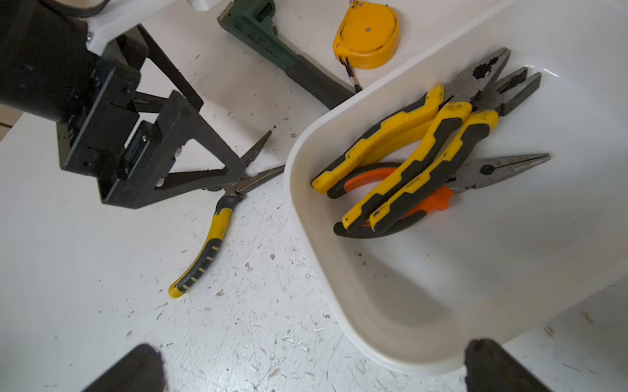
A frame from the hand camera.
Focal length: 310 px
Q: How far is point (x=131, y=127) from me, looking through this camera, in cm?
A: 18.1
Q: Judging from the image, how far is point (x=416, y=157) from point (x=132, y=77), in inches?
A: 7.4
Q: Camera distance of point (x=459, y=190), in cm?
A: 24.0
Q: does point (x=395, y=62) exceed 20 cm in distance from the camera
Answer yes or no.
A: Yes
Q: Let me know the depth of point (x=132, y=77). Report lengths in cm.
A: 16.9
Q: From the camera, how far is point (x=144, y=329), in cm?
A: 27.8
